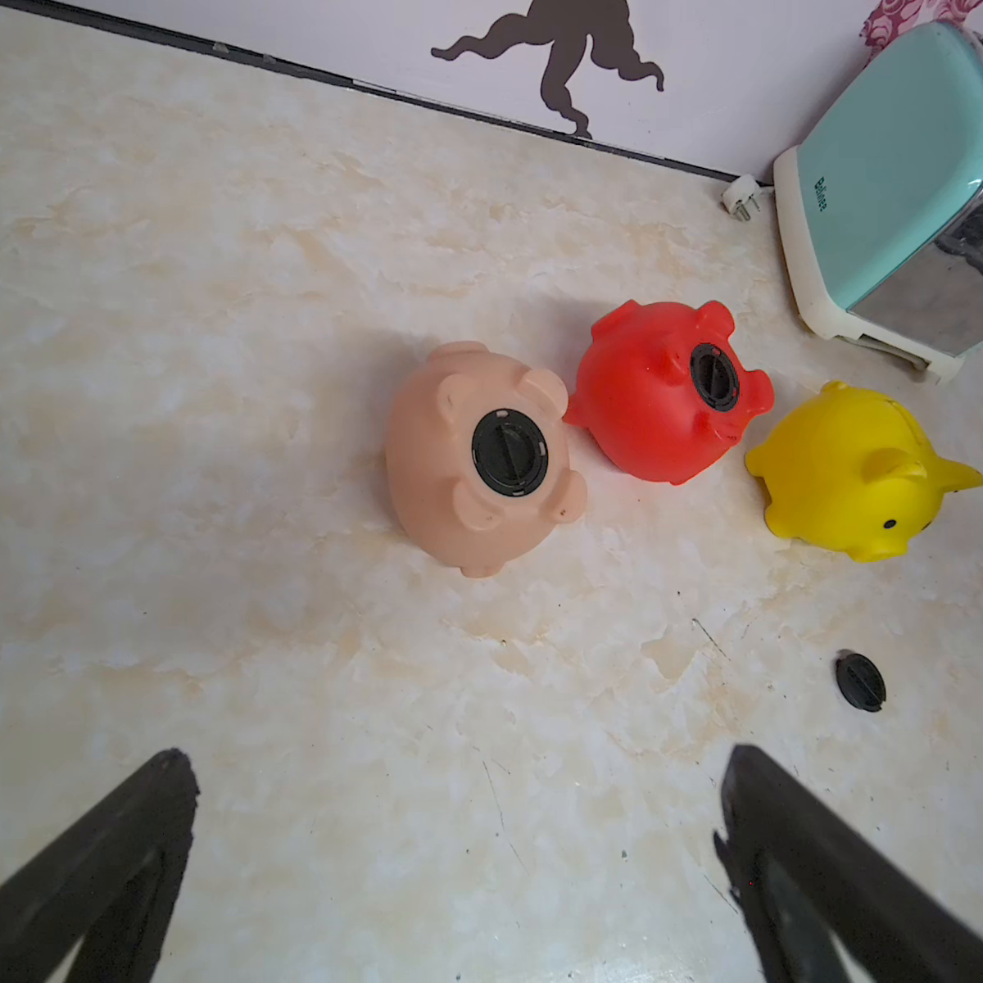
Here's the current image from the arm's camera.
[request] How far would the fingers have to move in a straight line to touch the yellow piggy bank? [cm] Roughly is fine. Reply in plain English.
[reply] Straight-line range from the fingertips to the yellow piggy bank: 39 cm.
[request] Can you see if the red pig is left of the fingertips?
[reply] No.
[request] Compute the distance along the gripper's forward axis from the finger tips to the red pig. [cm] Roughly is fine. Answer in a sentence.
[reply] Ignoring sideways offset, the red pig is ahead of the fingertips along the approach axis by 26 cm.
